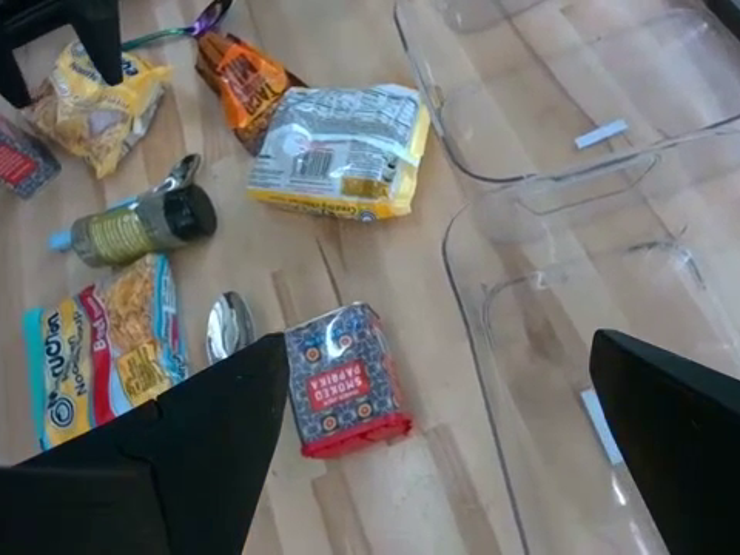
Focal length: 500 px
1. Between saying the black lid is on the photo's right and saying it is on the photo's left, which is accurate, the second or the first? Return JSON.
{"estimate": "the second"}
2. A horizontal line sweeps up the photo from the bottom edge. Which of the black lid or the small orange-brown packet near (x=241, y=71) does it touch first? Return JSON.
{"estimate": "the black lid"}
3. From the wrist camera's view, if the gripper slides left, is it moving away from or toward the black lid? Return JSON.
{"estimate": "toward"}
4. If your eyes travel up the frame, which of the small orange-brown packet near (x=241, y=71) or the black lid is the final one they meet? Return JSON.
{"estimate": "the small orange-brown packet"}
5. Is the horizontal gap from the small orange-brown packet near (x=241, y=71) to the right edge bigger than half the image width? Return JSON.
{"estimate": "yes"}
